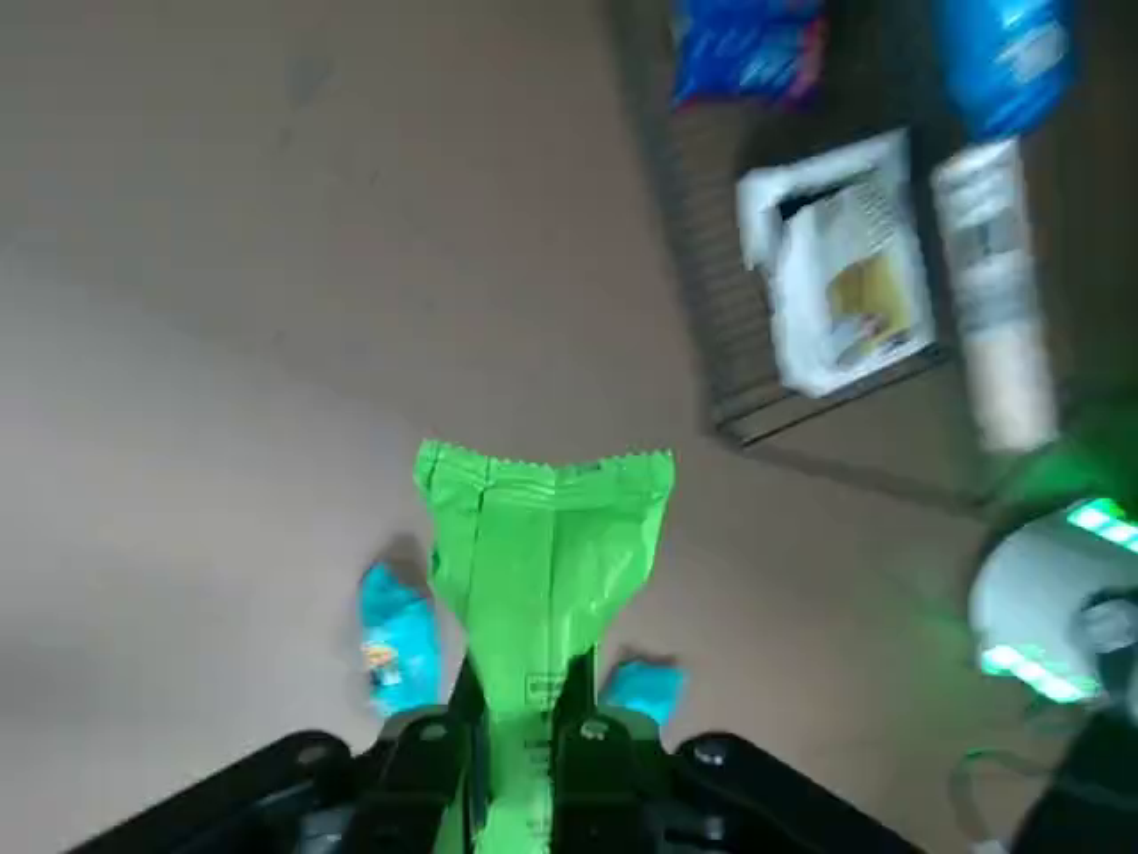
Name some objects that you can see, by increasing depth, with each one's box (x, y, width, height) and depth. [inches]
bright blue bag: [939, 0, 135, 139], 12.0 in
long white package: [934, 141, 126, 311], 12.6 in
dark blue snack bag: [672, 0, 153, 105], 16.6 in
white food package: [736, 130, 199, 267], 17.7 in
bright blue bag: [359, 562, 82, 155], 18.7 in
black wire basket: [606, 0, 400, 511], 19.2 in
bright blue bag: [599, 660, 87, 68], 21.9 in

